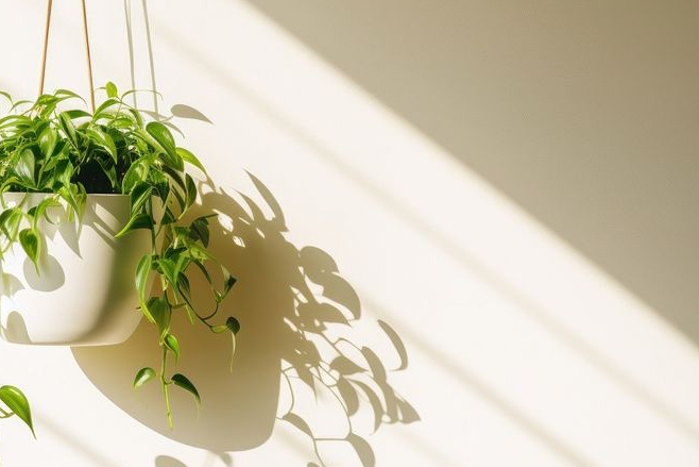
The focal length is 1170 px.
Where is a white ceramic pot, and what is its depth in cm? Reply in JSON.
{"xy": [72, 277], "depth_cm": 111.7}
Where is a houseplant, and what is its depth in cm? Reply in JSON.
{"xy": [49, 198], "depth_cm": 110.0}
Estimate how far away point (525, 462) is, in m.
1.266
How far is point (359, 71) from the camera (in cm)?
126.9
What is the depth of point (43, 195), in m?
1.110
